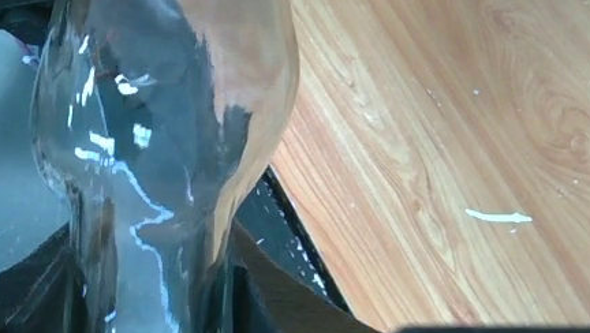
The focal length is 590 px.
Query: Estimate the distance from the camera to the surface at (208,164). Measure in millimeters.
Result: 104
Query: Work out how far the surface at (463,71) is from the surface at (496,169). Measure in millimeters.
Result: 61
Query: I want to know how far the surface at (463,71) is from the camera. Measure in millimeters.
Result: 373
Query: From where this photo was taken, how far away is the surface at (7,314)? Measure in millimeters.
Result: 77
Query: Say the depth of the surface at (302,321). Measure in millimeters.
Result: 82
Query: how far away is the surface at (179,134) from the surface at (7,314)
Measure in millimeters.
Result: 42
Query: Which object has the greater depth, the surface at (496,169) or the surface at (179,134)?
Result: surface at (496,169)
